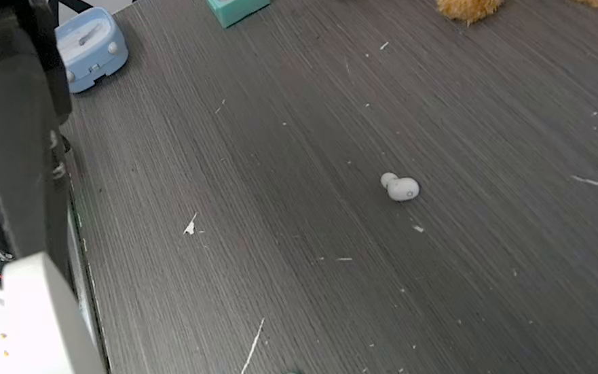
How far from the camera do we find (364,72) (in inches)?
18.07

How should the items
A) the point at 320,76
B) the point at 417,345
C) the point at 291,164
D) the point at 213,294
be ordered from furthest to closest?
the point at 320,76 → the point at 291,164 → the point at 213,294 → the point at 417,345

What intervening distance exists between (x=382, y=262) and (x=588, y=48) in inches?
9.53

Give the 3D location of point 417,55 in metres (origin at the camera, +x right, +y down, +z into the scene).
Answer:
(0.101, -0.114, 0.462)

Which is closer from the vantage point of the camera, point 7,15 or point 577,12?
point 7,15

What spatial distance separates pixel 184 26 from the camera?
51.9 cm

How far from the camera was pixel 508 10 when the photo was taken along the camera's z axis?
476 mm

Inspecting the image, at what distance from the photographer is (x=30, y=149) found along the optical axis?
101mm

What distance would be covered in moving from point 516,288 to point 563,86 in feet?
0.55

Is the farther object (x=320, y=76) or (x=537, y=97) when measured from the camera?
(x=320, y=76)

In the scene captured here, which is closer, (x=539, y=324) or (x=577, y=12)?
(x=539, y=324)

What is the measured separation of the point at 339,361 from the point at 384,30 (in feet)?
0.97

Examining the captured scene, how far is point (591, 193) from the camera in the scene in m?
0.39

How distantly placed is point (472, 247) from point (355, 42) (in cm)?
21.1

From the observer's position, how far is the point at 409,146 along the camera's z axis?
16.45 inches

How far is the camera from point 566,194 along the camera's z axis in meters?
0.39

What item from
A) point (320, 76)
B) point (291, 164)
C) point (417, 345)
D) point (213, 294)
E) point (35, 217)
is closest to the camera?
point (35, 217)

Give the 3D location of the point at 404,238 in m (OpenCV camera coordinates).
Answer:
(0.072, 0.035, 0.381)

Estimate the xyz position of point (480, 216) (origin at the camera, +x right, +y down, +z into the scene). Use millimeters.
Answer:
(123, 19, 385)

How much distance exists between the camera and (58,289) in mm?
81

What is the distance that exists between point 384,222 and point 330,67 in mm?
158

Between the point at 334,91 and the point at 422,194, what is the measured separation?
0.398 feet

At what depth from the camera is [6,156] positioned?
98 mm
